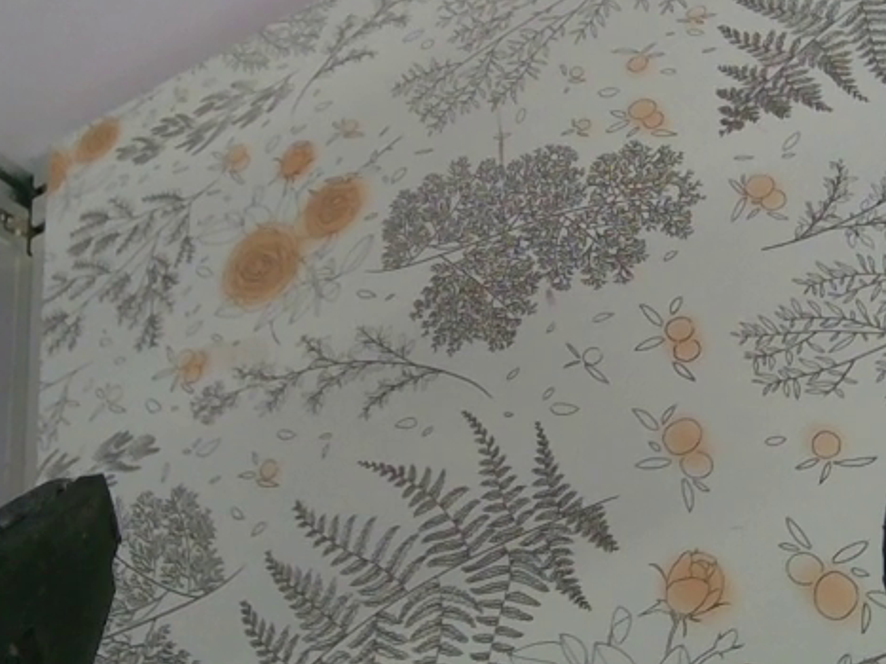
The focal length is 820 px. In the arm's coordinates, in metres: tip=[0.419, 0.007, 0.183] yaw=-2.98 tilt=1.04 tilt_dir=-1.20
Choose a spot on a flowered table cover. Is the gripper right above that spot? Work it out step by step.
Flowered table cover: pixel (729, 198)
Spot straight below the gripper: (706, 654)
Gap right in the picture: about 0.030 m
Gap up in the picture: about 0.147 m
Picture right, in the arm's axes = (cos(yaw), sin(yaw)) = (cos(-2.98), sin(-2.98)) = (-0.987, -0.161)
Picture up, in the arm's axes = (-sin(yaw), cos(yaw)) = (0.161, -0.987)
Move = gap right * picture right + gap up * picture up = 0.030 * (-0.987, -0.161) + 0.147 * (0.161, -0.987) = (-0.006, -0.150) m
New position = tip + move = (0.419, 0.007) + (-0.006, -0.150) = (0.413, -0.143) m
Length of the move = sqrt((-0.006)^2 + (-0.150)^2) = 0.150 m
Lined up (within 0.02 m)? 0.150 >= 0.02, so no
